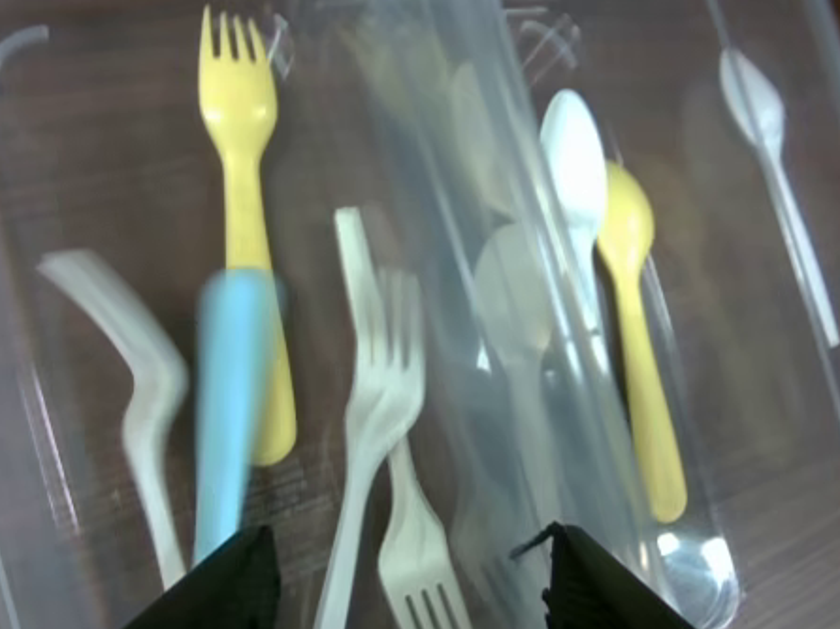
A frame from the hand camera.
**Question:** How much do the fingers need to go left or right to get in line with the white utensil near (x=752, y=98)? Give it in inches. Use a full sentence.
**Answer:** Taken left-right from the claw, the white utensil near (x=752, y=98) is located 7 inches right.

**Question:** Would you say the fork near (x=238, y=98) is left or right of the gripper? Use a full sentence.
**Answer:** To bring the tool in line with the fork near (x=238, y=98), nudge it left.

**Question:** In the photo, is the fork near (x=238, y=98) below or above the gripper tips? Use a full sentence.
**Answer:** In the photo, the fork near (x=238, y=98) is above the gripper tips.

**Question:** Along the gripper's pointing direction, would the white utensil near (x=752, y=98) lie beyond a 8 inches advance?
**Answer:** Yes.

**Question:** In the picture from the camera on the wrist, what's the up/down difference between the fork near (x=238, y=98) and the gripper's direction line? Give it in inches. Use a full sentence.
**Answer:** In the wrist view, the vertical jog that puts the tool tip in line with the fork near (x=238, y=98) is 2 inches up.

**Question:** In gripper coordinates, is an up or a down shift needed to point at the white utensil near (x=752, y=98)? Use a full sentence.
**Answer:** To aim directly at the white utensil near (x=752, y=98), the end effector must shift, in its own frame, up.

